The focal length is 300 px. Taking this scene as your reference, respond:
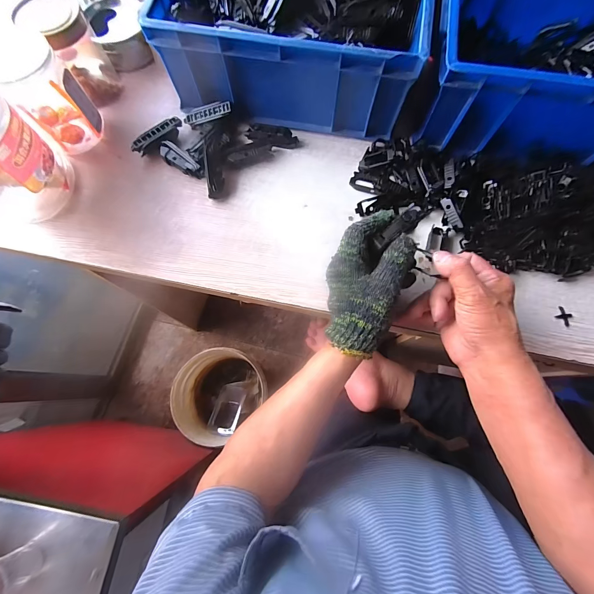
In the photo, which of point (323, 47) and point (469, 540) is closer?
point (469, 540)

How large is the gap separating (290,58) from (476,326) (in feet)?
1.19

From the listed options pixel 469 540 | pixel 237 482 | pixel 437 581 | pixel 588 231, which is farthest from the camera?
pixel 588 231

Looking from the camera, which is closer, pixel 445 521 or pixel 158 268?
pixel 445 521

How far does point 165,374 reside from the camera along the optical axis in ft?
3.63

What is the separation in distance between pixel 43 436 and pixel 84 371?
29.9cm

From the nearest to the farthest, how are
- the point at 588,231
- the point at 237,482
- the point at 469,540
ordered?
1. the point at 469,540
2. the point at 237,482
3. the point at 588,231

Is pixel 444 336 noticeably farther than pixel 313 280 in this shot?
No

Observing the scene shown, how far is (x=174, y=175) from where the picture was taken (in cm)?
43.4

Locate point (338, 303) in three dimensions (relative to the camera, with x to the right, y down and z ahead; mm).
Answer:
(43, 7, 316)

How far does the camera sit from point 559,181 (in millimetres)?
381

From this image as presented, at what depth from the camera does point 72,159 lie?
43.6 cm

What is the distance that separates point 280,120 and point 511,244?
1.204 feet

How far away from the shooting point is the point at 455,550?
0.801ft

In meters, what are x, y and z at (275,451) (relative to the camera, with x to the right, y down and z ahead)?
(-0.023, 0.165, 0.320)

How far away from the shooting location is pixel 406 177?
41.2 centimetres

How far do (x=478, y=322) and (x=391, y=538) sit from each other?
209mm

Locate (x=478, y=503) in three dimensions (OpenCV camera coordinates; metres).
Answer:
(0.184, 0.210, 0.306)

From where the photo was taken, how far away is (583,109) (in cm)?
34.7

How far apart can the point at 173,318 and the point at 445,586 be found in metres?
1.10

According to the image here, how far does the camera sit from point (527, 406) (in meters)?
0.26

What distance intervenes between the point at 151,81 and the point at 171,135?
13.8cm

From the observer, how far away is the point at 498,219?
15.10 inches
